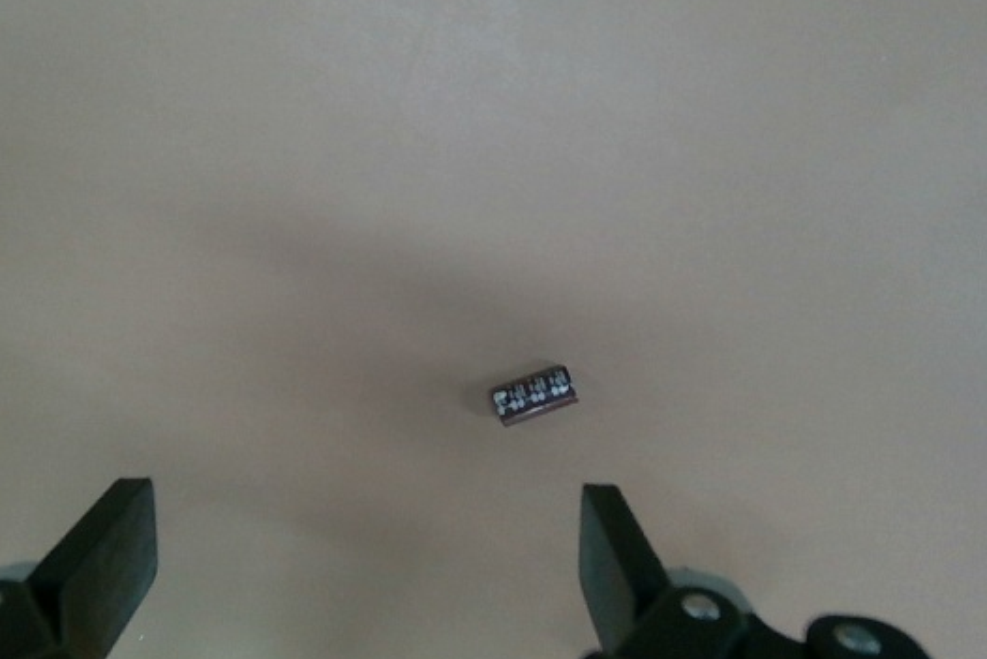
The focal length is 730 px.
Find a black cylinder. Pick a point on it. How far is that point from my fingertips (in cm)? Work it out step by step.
Where the fingertips would meet: at (375, 502), depth ≈ 16.4 cm
Black cylinder: at (531, 397), depth ≈ 56.0 cm
Forward = object depth − fingertip depth = 56.0 − 16.4 = 39.6 cm
Right of the fingertips ≈ 9.5 cm
Down from the fingertips ≈ 6.3 cm
Straight-line distance = √(forward² + right² + down²) = √(39.6² + 9.5² + 6.3²) = 41.2 cm
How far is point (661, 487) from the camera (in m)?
0.589
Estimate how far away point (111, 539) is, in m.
0.128
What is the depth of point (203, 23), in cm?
55.1
